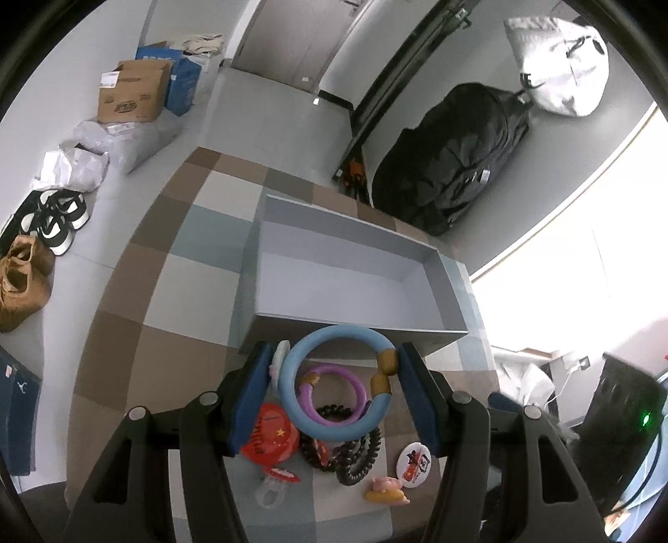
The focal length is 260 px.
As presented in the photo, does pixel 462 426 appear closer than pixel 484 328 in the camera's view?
Yes

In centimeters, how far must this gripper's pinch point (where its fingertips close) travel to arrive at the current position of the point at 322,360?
7.3

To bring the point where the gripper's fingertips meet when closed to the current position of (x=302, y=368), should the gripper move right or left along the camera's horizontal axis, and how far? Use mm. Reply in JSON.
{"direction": "left", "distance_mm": 23}

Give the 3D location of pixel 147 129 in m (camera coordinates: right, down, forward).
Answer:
(-0.677, -0.566, 0.621)

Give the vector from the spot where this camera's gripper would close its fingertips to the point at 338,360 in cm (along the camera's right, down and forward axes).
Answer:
(0.4, 2.7, 7.4)

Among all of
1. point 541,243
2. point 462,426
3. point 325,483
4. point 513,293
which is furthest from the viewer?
point 513,293

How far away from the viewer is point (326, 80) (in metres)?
1.780

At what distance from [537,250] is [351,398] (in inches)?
20.15

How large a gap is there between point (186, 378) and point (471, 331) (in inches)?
13.30

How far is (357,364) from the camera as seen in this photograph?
0.691 feet

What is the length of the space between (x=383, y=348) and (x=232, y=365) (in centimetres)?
10.5

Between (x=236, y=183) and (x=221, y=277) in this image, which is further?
(x=236, y=183)

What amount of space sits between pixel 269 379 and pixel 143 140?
99.5cm

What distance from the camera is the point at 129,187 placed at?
0.618 metres

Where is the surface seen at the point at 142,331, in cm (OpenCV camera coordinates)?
(-13.0, 3.1, 13.8)

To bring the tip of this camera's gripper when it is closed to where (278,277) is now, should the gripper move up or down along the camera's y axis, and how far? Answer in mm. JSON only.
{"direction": "up", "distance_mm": 41}

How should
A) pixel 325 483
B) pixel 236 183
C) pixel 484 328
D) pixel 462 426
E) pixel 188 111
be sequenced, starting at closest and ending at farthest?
pixel 462 426 → pixel 325 483 → pixel 236 183 → pixel 484 328 → pixel 188 111

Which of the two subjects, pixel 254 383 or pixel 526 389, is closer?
pixel 254 383

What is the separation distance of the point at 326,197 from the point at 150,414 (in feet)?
1.004

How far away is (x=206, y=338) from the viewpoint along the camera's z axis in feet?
0.529

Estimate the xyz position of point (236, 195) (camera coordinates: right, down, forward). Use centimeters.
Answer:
(-10.1, -9.3, 24.5)

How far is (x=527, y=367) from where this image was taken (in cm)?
115.2

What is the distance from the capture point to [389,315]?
25.4 cm

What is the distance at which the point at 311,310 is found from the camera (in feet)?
0.703

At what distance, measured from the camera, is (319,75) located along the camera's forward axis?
1.735 m

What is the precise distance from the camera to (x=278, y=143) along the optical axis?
115.2cm

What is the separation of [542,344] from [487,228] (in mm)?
1060
